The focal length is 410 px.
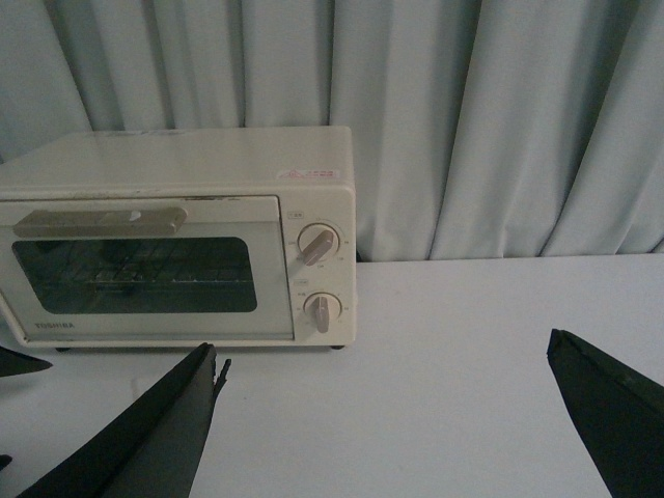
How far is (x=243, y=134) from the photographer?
485 millimetres

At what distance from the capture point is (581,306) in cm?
52.0

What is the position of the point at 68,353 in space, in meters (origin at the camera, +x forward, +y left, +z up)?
(0.452, 0.291, -0.110)

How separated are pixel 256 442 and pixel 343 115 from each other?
369 millimetres

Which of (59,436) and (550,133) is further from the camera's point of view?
(550,133)

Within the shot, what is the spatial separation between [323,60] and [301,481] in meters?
0.429

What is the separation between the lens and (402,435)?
0.366 meters

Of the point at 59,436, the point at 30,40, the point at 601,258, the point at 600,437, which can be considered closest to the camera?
the point at 600,437

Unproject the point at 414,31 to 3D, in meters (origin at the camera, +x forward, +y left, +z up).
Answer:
(0.447, -0.089, 0.242)

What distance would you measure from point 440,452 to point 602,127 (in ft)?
1.370

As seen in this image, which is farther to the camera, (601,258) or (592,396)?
(601,258)

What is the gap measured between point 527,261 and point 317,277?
37.2cm

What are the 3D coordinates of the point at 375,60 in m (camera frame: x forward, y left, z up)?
(0.462, -0.048, 0.217)

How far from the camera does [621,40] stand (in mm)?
459

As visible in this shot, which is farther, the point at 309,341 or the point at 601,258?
the point at 601,258

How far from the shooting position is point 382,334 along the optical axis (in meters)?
0.476

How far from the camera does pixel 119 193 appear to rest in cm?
34.8

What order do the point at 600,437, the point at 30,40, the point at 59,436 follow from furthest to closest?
1. the point at 30,40
2. the point at 59,436
3. the point at 600,437

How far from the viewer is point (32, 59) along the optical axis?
46.5 centimetres

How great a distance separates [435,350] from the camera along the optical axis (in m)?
0.456

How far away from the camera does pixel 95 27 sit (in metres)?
0.457

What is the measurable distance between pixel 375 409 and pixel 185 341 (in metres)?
0.206

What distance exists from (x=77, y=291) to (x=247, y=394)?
0.195m
